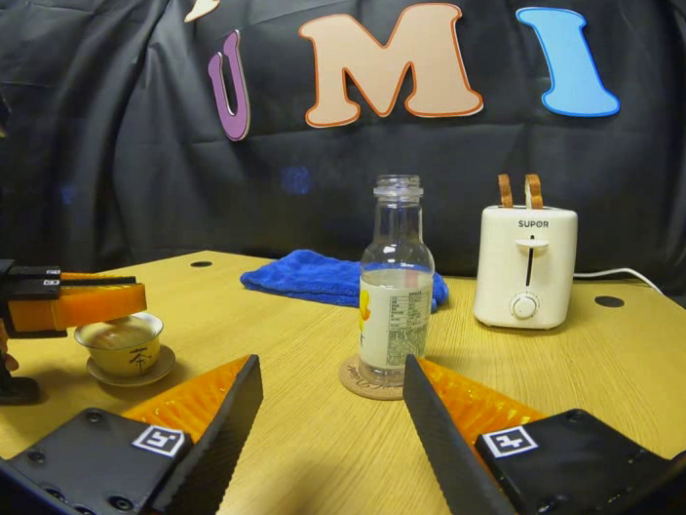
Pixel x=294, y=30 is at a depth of 57.7 cm.
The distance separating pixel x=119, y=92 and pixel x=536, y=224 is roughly 143.0 cm.
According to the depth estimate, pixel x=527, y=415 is 8.5 cm from the camera.
